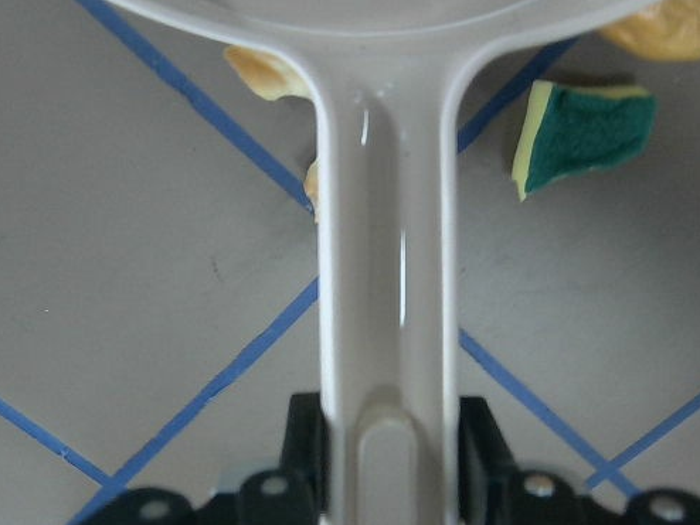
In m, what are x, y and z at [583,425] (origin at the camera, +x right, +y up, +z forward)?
(0.145, -0.101, 0.405)

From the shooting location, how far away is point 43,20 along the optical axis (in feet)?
1.060

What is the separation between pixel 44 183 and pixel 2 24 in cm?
7.9

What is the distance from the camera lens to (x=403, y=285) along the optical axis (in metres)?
0.150

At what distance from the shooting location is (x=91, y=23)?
12.82 inches

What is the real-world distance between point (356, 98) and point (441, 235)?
0.036m

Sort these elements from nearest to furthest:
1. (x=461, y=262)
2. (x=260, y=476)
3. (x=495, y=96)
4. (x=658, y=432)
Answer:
(x=260, y=476) < (x=495, y=96) < (x=461, y=262) < (x=658, y=432)

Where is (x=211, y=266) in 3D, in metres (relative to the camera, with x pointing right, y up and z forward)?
(-0.078, -0.002, 0.367)

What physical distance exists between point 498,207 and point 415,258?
0.232 meters

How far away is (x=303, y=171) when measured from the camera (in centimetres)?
34.2

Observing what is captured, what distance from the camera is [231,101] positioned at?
1.088 feet

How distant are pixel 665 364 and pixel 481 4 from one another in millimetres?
312

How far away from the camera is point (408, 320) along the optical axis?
0.492 feet

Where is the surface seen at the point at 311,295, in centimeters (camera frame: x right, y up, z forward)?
(-2.2, -1.9, 37.4)

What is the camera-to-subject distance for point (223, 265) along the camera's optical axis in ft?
1.206

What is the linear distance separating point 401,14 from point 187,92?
0.193m

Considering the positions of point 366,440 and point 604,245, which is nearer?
point 366,440

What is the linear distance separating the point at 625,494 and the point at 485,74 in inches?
10.94

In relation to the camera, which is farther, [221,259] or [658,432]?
[658,432]

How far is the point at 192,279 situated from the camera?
1.210 feet

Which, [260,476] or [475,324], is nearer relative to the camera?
[260,476]

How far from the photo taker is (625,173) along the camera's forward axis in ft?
1.208

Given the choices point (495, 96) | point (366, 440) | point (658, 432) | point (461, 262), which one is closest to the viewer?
point (366, 440)
